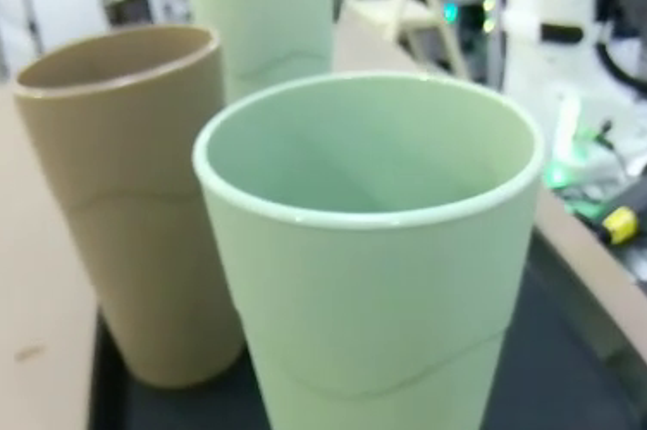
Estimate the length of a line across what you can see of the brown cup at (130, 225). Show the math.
Physical span ≈ 16.7 cm
Opposite edges: (114, 34), (143, 380)
Span in pixels = √((143 - 114)² + (380 - 34)²) = 347 px
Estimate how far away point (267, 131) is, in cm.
18.0
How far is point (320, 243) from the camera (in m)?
0.12
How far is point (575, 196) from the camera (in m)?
0.65
